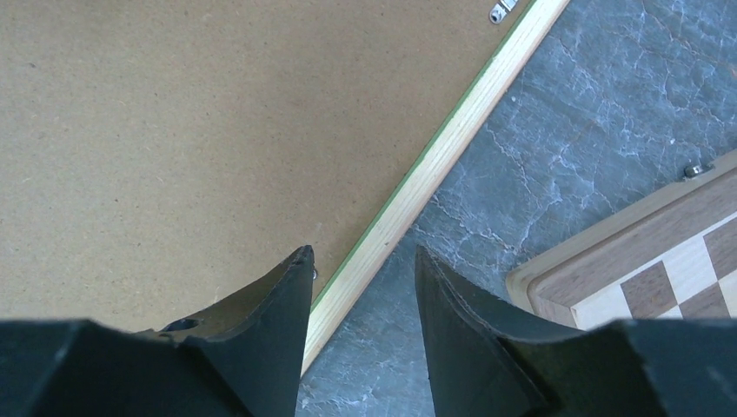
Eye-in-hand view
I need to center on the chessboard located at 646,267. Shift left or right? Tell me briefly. I'd say right.
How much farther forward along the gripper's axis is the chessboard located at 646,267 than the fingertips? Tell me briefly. It's 1.1 in.
